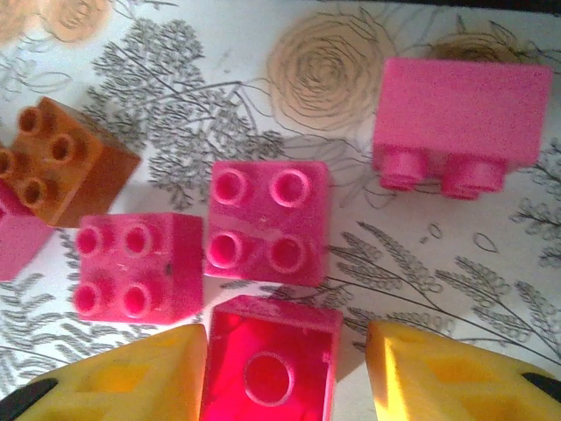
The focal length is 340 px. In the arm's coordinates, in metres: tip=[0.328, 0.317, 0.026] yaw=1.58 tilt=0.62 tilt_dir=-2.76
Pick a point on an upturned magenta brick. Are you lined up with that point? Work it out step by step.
Upturned magenta brick: pixel (267, 369)
Where the gripper would land, going straight down: (287, 340)
Error right in the picture ≈ -0.002 m
Error up in the picture ≈ -0.004 m
Picture right, in the arm's axes = (cos(yaw), sin(yaw)) = (cos(1.58), sin(1.58)) = (-0.009, 1.000)
Picture up, in the arm's axes = (-sin(yaw), cos(yaw)) = (-1.000, -0.009)
Move = error right × picture right + error up × picture up = -0.002 × (-0.009, 1.000) + (-0.004) × (-1.000, -0.009) = (0.004, -0.002) m
Goal = tip + move = (0.328, 0.317) + (0.004, -0.002) = (0.332, 0.315) m
Distance to move = √(0.004² + (-0.002)²) = 0.004 m
Lined up (within 0.02 m)? 0.004 < 0.02, so yes
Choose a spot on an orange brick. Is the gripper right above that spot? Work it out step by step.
Orange brick: pixel (57, 171)
Where the gripper would land, going straight down: (287, 340)
Error right in the picture ≈ -0.071 m
Error up in the picture ≈ 0.051 m
Picture right, in the arm's axes = (cos(yaw), sin(yaw)) = (cos(1.58), sin(1.58)) = (-0.009, 1.000)
Picture up, in the arm's axes = (-sin(yaw), cos(yaw)) = (-1.000, -0.009)
Move = error right × picture right + error up × picture up = -0.071 × (-0.009, 1.000) + 0.051 × (-1.000, -0.009) = (-0.050, -0.071) m
Goal = tip + move = (0.328, 0.317) + (-0.050, -0.071) = (0.278, 0.246) m
Distance to move = √((-0.050)² + (-0.071)²) = 0.087 m
Lined up (within 0.02 m)? 0.087 ≥ 0.02, so no
